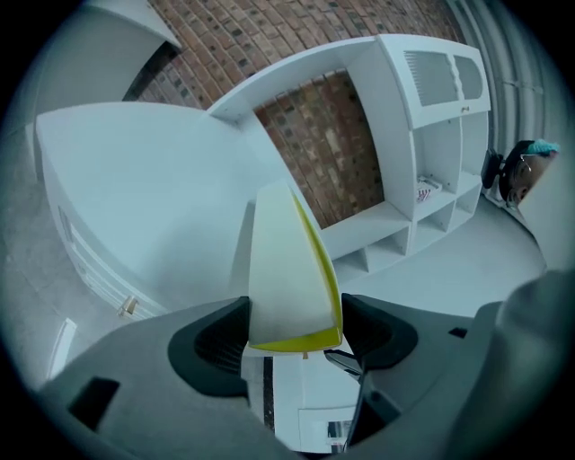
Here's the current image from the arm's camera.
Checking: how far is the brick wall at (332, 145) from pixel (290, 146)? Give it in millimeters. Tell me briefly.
Around 202 mm.

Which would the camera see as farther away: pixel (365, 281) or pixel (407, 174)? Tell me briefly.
Pixel (365, 281), it's more distant.

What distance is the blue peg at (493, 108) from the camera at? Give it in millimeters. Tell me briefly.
I'd need a view that shows the blue peg, and this one doesn't.

